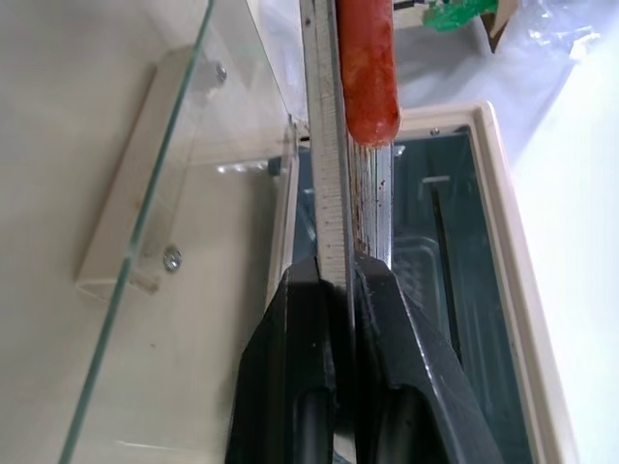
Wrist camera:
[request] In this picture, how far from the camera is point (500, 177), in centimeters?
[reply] roughly 25.8cm
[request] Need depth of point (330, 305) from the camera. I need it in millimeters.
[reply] roughly 68mm
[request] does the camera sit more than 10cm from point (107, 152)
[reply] yes
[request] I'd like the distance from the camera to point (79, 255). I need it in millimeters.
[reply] roughly 192mm
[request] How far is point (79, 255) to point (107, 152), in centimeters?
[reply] roughly 6.5cm
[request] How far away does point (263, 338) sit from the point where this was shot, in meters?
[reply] roughly 0.063m
